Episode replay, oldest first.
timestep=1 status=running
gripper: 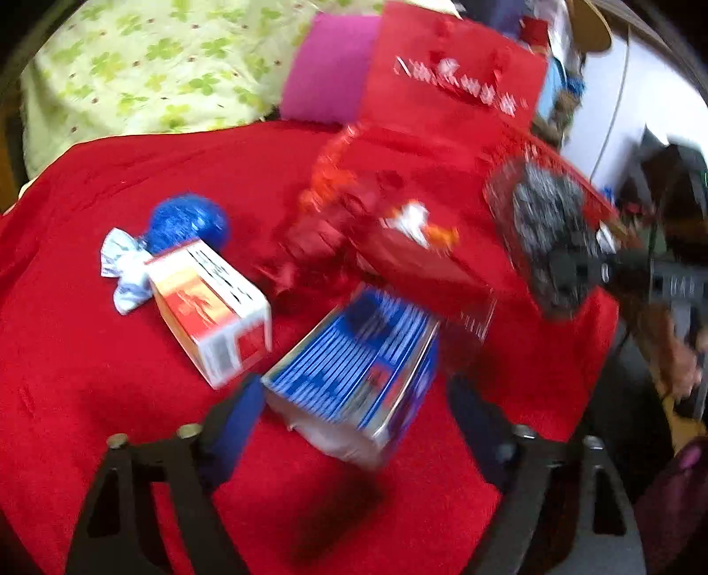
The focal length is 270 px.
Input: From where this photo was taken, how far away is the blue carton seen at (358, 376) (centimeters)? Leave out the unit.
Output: 11.6
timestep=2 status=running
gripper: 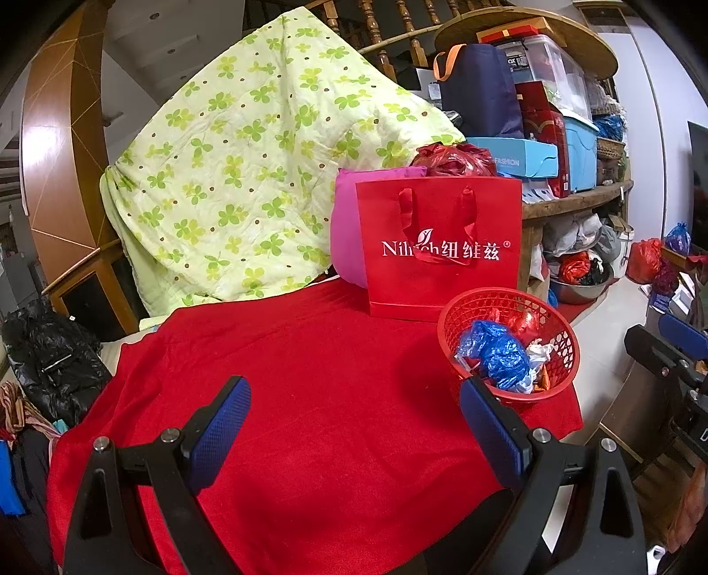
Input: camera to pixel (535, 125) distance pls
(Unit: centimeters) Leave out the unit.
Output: 60.1
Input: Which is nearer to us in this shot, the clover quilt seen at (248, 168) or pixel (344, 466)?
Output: pixel (344, 466)
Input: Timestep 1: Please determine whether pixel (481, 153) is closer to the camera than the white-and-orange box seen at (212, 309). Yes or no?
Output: No
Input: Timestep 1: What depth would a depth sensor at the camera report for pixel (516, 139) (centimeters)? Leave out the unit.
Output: 25.3
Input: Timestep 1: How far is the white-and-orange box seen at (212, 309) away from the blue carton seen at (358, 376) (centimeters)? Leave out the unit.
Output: 8.0
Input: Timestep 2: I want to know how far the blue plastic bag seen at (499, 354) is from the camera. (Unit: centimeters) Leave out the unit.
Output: 30.2
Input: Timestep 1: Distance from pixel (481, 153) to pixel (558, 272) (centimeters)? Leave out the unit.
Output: 44.5
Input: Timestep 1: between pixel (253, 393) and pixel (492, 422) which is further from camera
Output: pixel (253, 393)
